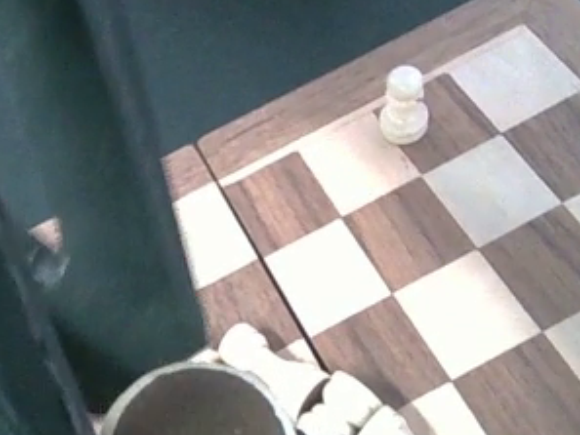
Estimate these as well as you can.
Operator: Would you say the point at x=256, y=75 or the point at x=135, y=320 is farther from the camera? Answer in a sentence.
Robot: My answer is the point at x=256, y=75.
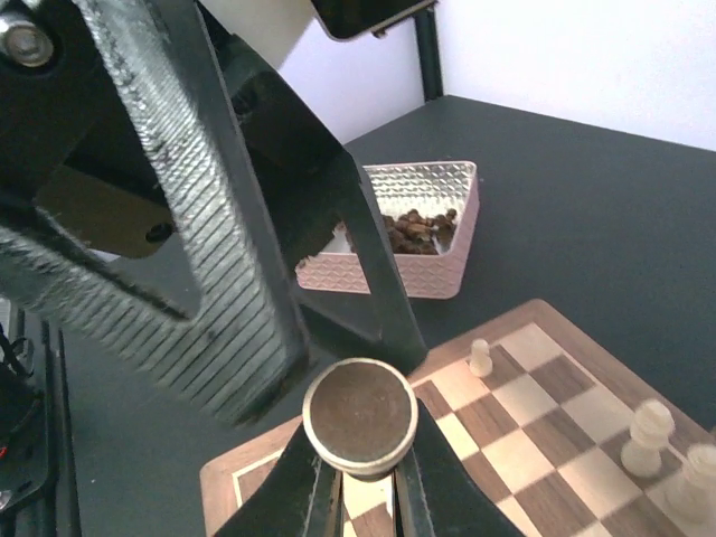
Operator: Would you say the point at x=26, y=43 or the point at x=66, y=176 is farther from the camera? Answer in a sentence.
Robot: My answer is the point at x=66, y=176.
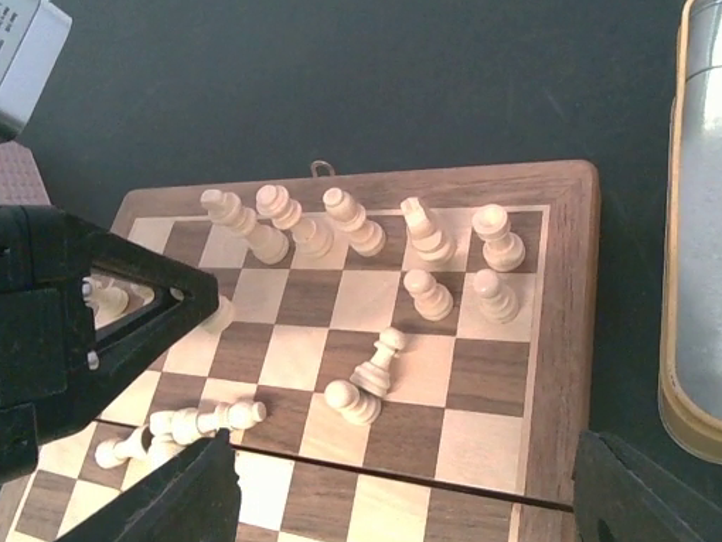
Operator: Would you say the point at x=620, y=464 or the point at x=58, y=24 is farther from the camera? Answer in a sentence.
Robot: My answer is the point at x=58, y=24.
